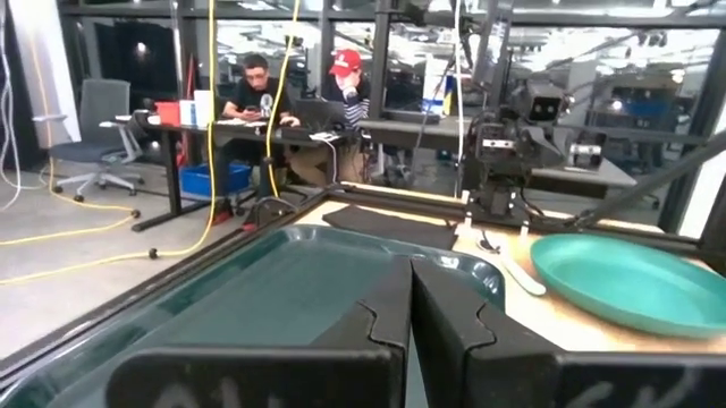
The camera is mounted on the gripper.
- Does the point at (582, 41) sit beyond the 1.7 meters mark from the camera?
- yep
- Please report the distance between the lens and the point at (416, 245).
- around 0.58 meters
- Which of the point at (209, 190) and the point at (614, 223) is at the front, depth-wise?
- the point at (614, 223)
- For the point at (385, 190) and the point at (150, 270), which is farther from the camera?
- the point at (150, 270)
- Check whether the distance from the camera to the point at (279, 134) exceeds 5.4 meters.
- nope
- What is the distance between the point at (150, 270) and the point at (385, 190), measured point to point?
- around 1.90 meters
